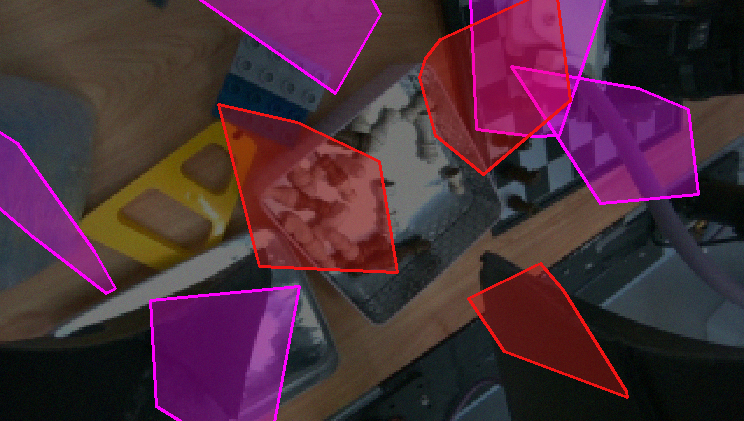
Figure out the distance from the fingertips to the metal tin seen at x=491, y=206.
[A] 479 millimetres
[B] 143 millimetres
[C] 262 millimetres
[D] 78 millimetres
C

